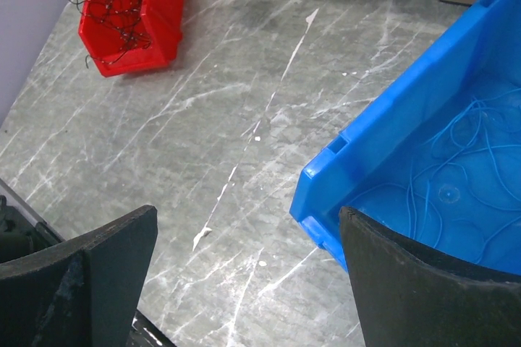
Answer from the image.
<question>How far do the fingertips need to slide left or right to match up with the small red bin at <153, 19>, in mm?</question>
<answer>left 128 millimetres</answer>
<question>So how far away from us is the small red bin at <153, 19> in this picture, in mm?</question>
<answer>394 millimetres</answer>
<question>how far till the fingertips are even with the blue plastic bin at <441, 163>
Use mm.</question>
<answer>112 millimetres</answer>
<question>How far across, left or right, is the blue plastic bin at <441, 163> from the jaws, in mm?</question>
<answer>right 175 millimetres</answer>
